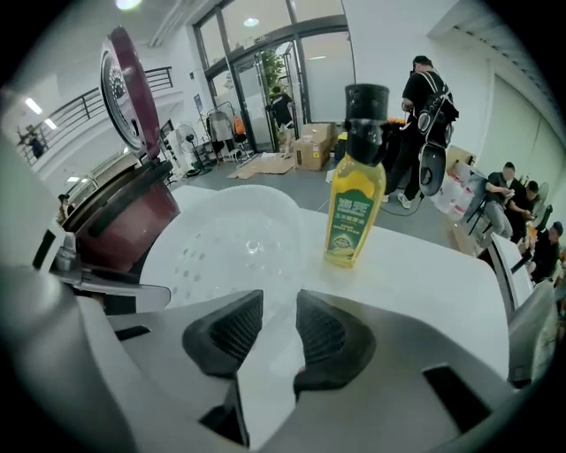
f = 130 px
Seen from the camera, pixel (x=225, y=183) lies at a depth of 2.434m.
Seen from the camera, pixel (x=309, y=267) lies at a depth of 0.193m.
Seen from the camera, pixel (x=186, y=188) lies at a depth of 0.543m.
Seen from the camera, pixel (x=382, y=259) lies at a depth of 0.177m.
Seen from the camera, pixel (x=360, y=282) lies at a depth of 0.162m.
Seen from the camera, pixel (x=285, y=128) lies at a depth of 2.624m.
